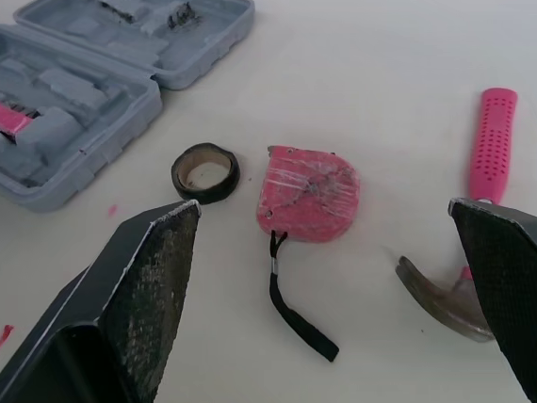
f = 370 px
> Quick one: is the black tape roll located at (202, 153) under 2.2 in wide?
Yes.
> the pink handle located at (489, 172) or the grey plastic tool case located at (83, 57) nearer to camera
pink handle
